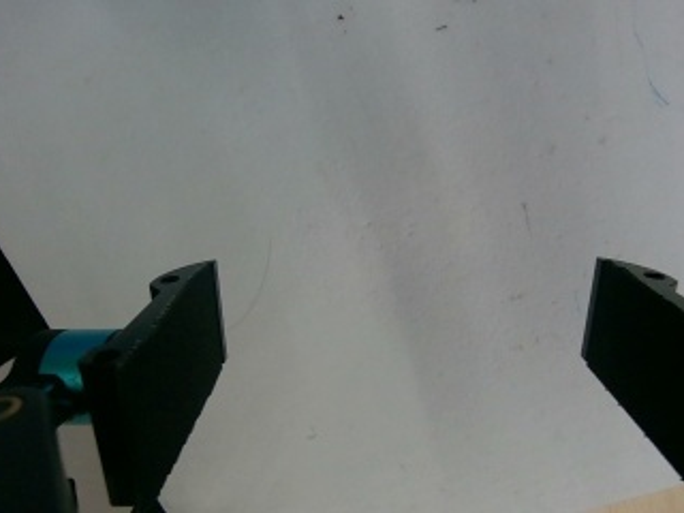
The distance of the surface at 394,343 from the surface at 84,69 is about 18.4 cm.
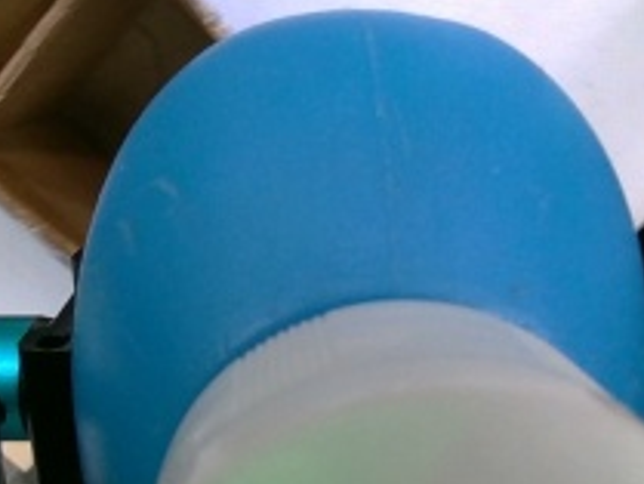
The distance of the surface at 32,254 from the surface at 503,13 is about 30.8 cm.
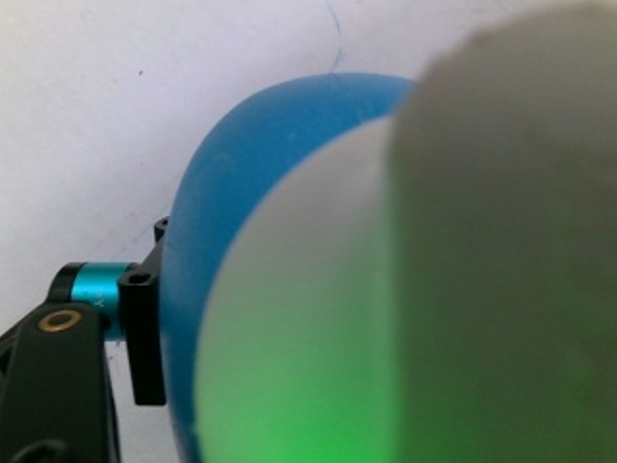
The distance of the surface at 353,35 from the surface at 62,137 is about 16.4 cm.
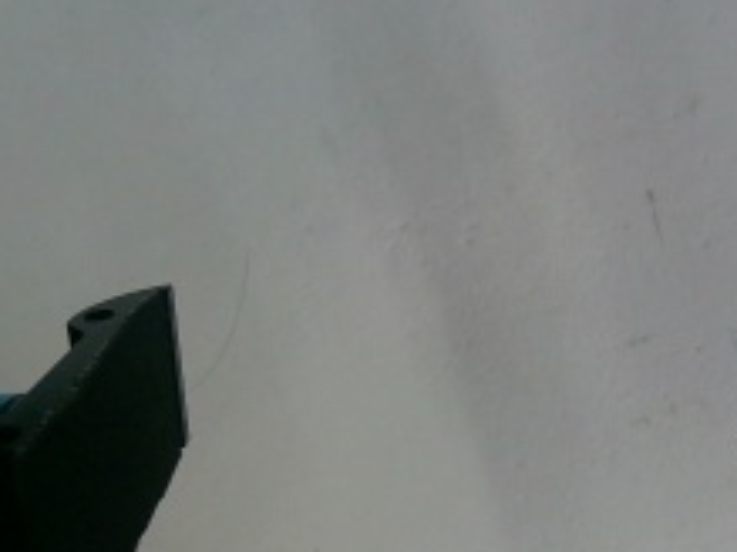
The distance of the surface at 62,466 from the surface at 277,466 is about 16.8 cm.
